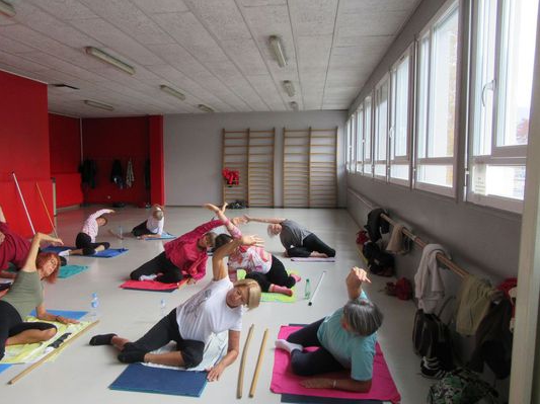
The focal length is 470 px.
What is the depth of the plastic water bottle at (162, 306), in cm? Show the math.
Edge pixels: (163, 298), (162, 317)
Actual size ≈ 16.9 cm
Size in pixels = √((163 - 162)² + (317 - 298)²) = 19 px
Depth = focal length × actual size / size in pixels = 470 × 16.9 / 19 = 418.1 cm
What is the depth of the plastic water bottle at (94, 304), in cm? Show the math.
Edge pixels: (95, 293), (93, 319)
Actual size ≈ 24.3 cm
Size in pixels = √((95 - 93)² + (319 - 293)²) = 26 px
Depth = focal length × actual size / size in pixels = 470 × 24.3 / 26 = 439.3 cm
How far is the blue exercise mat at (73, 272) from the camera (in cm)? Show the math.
Edge pixels: (58, 274), (88, 267)
Actual size ≈ 38.2 cm
Size in pixels = √((88 - 58)² + (274 - 267)²) = 31 px
Depth = focal length × actual size / size in pixels = 470 × 38.2 / 31 = 579.2 cm
